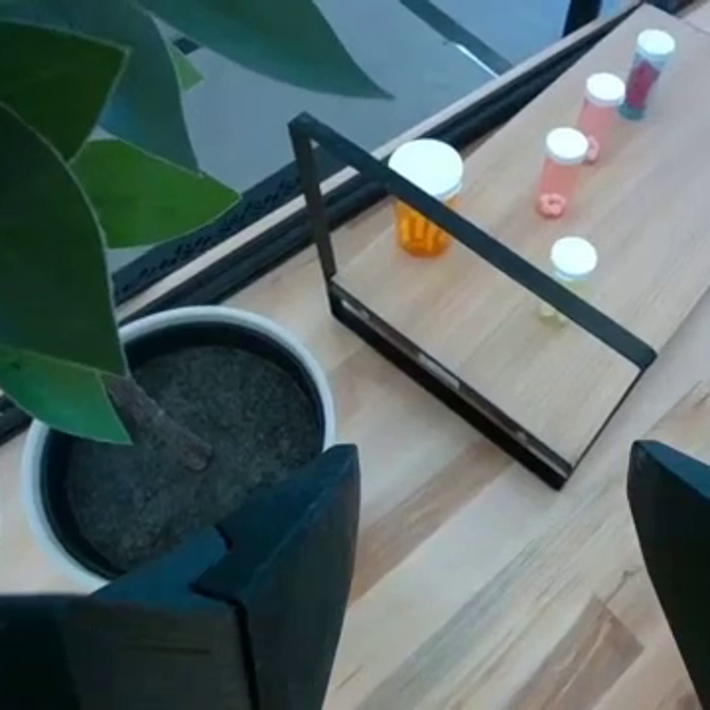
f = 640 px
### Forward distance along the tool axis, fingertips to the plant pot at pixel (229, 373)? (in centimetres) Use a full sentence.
Projected onto the approach axis, the distance from the fingertips to the plant pot at pixel (229, 373) comes to 19.5 centimetres.

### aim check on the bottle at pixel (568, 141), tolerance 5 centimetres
no

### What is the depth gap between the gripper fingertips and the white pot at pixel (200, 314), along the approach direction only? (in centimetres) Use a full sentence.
Measured along the approach axis, the fingertips are short of the white pot at pixel (200, 314) by 19.8 centimetres.

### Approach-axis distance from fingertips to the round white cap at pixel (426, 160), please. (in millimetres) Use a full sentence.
The forward distance from the fingertips along the gripper's pointing direction to the round white cap at pixel (426, 160) is 308 millimetres.

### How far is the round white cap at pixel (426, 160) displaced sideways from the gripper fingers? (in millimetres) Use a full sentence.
Lining my fingers up with the round white cap at pixel (426, 160) takes a sideways move of 17 millimetres left.

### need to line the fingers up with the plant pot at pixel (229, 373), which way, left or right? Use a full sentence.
For alignment with the plant pot at pixel (229, 373), the direction of travel is left.

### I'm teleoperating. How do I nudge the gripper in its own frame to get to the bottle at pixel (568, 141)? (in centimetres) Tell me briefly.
You'd move 7.3 centimetres right, 4.9 centimetres up and 33.2 centimetres forward.

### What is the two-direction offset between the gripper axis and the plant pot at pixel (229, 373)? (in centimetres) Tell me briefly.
Shift 11.2 centimetres left and 5.7 centimetres down.

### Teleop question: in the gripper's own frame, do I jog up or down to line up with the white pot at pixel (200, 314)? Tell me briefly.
Move down.

